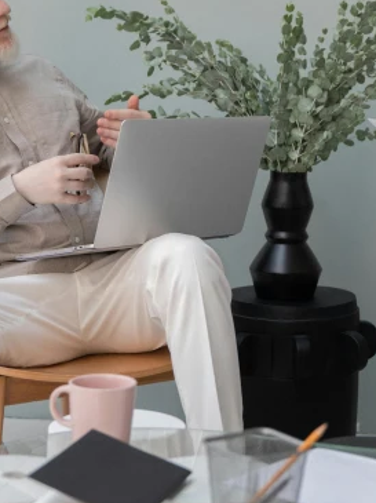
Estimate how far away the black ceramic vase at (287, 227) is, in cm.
265.4
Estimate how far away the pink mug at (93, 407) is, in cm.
145.4
